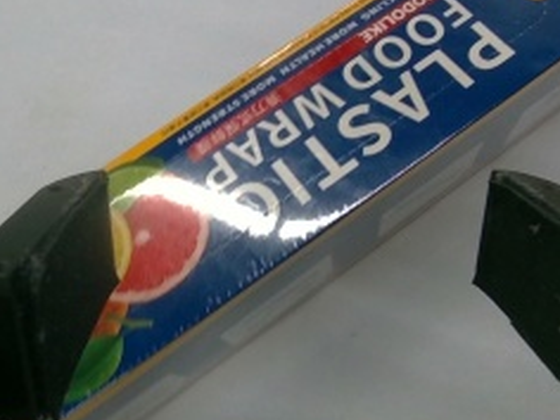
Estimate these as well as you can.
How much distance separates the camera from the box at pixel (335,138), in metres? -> 0.134 metres
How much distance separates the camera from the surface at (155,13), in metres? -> 0.227 metres
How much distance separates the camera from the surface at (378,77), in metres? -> 0.138 metres
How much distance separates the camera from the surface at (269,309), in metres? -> 0.152 metres
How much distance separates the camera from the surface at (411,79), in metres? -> 0.137 metres
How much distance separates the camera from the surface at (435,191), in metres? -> 0.163 metres
